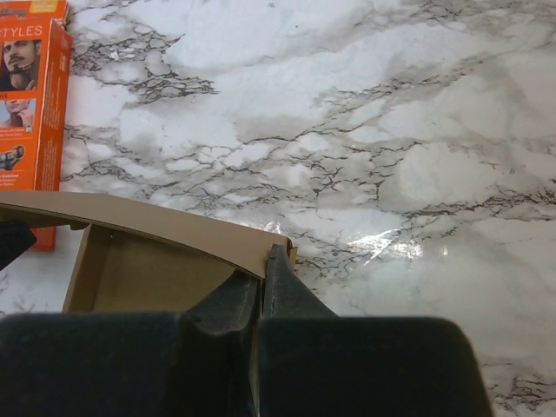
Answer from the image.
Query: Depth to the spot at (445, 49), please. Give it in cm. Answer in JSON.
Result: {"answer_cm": 24.4}
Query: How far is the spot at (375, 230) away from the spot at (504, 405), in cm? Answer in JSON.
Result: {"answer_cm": 12.9}
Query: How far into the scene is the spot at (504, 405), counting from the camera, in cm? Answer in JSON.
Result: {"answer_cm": 20.5}
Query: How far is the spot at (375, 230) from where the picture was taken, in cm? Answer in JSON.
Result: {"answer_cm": 22.8}
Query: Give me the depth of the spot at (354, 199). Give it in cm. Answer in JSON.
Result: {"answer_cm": 23.3}
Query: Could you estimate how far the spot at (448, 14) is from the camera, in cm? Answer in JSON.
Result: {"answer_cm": 24.8}
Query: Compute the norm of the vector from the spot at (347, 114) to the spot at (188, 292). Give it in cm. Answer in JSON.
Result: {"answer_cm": 16.6}
